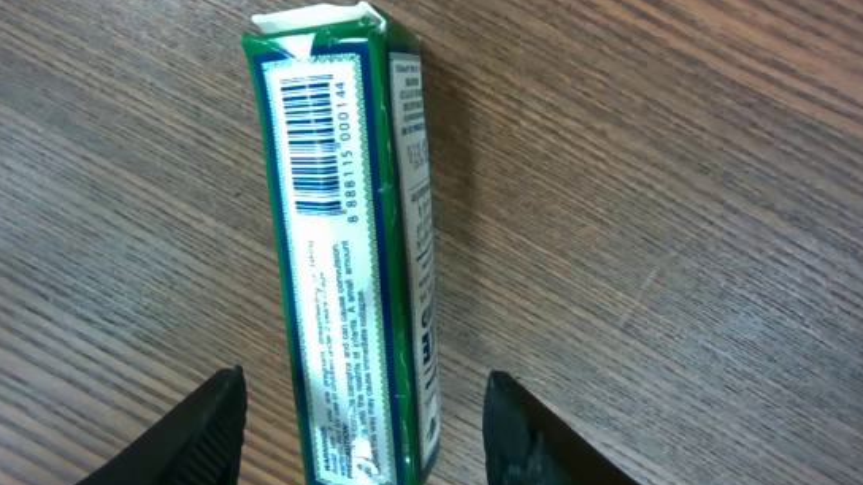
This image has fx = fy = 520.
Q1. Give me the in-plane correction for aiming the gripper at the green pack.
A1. That's 0.5 centimeters to the left and 5.8 centimeters up.

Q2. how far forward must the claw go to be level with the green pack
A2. 1.5 centimeters forward.

